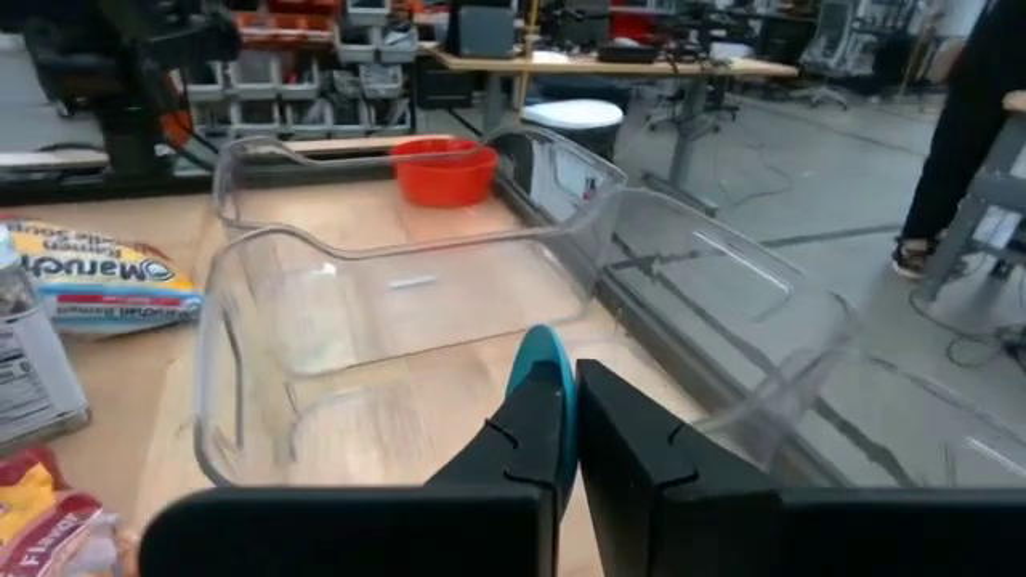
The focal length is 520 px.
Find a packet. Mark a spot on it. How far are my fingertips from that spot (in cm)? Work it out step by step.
Where the fingertips would meet: pixel (565, 379), depth ≈ 10.9 cm
Packet: pixel (116, 289), depth ≈ 32.2 cm
Ahead = object depth − fingertip depth = 32.2 − 10.9 = 21.3 cm
Right of the fingertips ≈ -26.1 cm
Down from the fingertips ≈ -2.0 cm
Total distance = √(ahead² + right² + down²) = √(21.3² + (-26.1)² + (-2.0)²) = 33.7 cm
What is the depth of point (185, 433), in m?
0.27
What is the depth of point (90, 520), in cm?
19.8
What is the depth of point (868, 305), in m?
2.06
